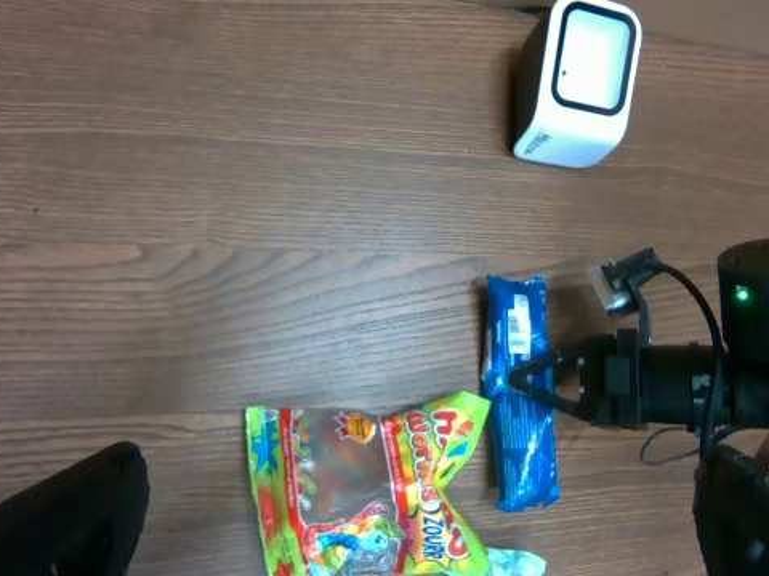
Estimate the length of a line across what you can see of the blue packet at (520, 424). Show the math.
Real size ≈ 17.8 cm
Endpoints: (510, 280), (526, 505)
Size in pixels = √((526 − 510)² + (505 − 280)²) = 226 px
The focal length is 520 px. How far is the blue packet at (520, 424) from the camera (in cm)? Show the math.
Distance from the camera = focal length × real size ÷ size in pixels = 520 × 17.8 ÷ 226 = 41.0 cm
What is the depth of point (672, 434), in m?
0.483
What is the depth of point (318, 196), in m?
0.428
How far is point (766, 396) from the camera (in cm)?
32.1
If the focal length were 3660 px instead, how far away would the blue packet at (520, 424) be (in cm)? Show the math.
Distance from the camera = focal length × real size ÷ size in pixels = 3660 × 17.8 ÷ 226 = 288.3 cm
